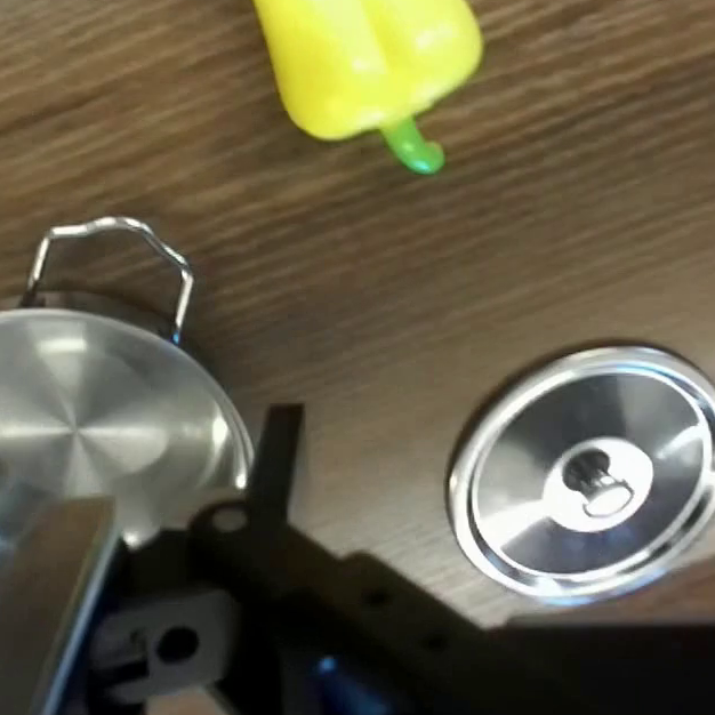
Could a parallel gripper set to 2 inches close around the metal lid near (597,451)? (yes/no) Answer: no
